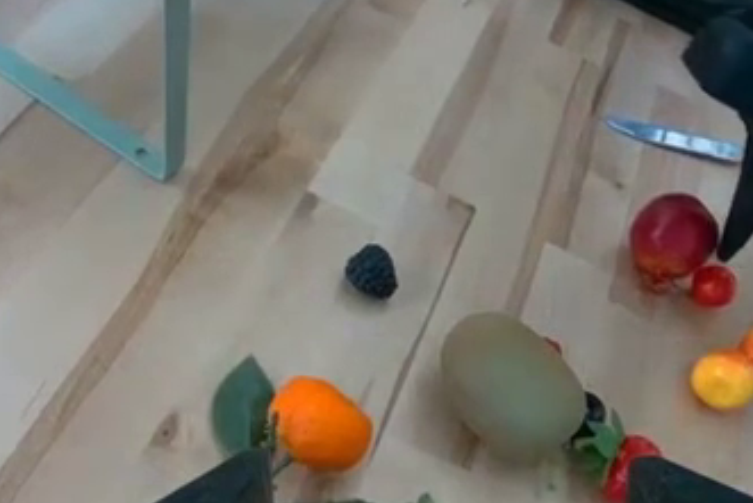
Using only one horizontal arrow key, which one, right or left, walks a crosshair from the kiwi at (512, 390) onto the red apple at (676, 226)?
right
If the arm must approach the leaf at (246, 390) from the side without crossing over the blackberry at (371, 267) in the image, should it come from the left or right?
left
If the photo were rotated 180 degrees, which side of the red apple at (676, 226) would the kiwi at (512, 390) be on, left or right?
right
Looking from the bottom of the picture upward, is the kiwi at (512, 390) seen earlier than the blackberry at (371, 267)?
yes
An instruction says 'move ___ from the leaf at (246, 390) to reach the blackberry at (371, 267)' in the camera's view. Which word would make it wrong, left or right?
left
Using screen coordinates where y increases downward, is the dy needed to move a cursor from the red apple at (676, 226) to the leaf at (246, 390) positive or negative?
positive
